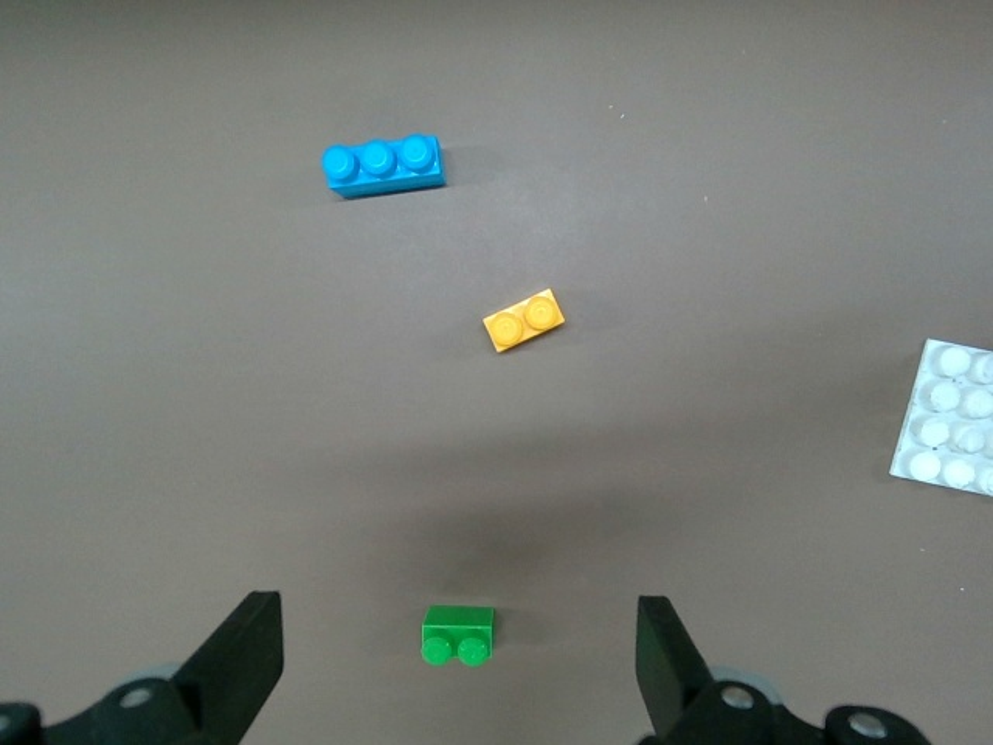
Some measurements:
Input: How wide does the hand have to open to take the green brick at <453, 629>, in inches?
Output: Probably around 2.4 in.
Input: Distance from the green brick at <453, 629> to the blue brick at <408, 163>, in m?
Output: ~0.398 m
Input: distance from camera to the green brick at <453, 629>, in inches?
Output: I'd estimate 20.9 in.
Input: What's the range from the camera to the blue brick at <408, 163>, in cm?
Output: Estimated at 47.9 cm.
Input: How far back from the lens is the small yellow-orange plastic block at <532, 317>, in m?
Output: 0.496 m from the camera.
